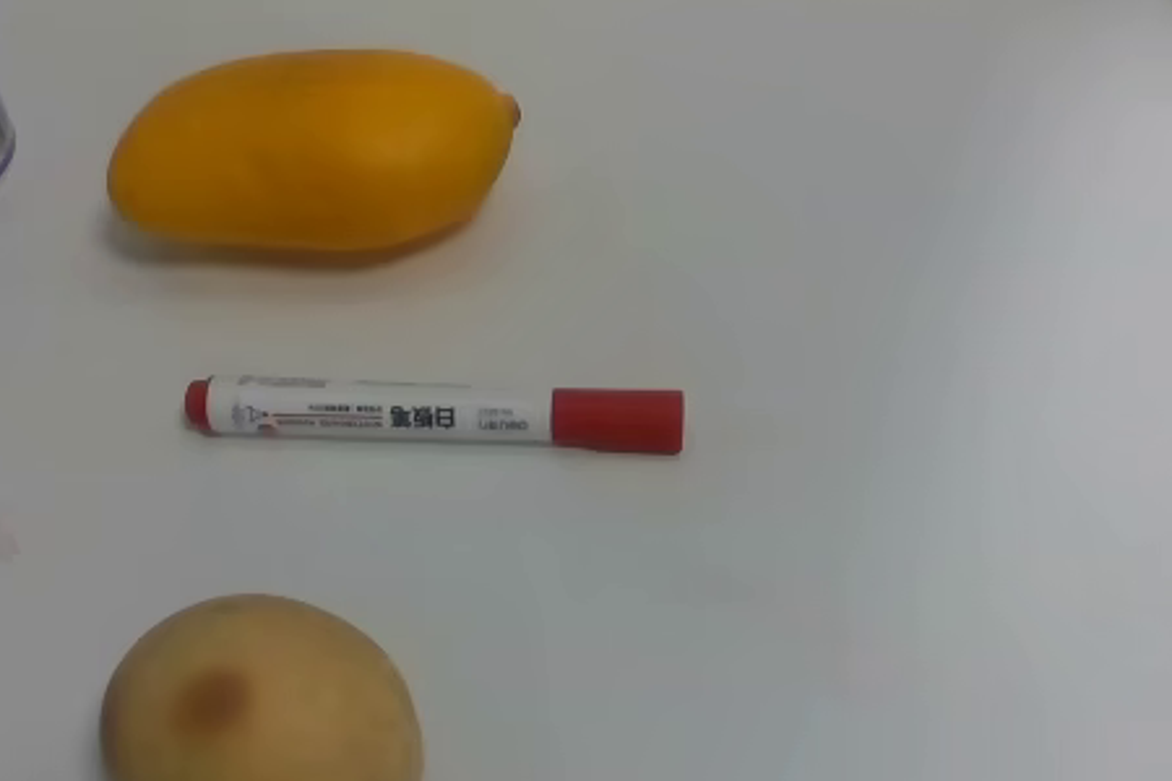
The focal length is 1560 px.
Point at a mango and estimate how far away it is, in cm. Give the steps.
Location: (345, 149)
Endpoints: (122, 143), (507, 157)
Span in the image = √((507 − 122)² + (157 − 143)²) = 385 px
True span ≈ 11.3 cm
Depth = focal length × true span / span in the image = 1560 × 11.3 / 385 = 45.8 cm
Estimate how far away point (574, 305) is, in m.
0.488
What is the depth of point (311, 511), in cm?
43.9
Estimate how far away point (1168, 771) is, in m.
0.390
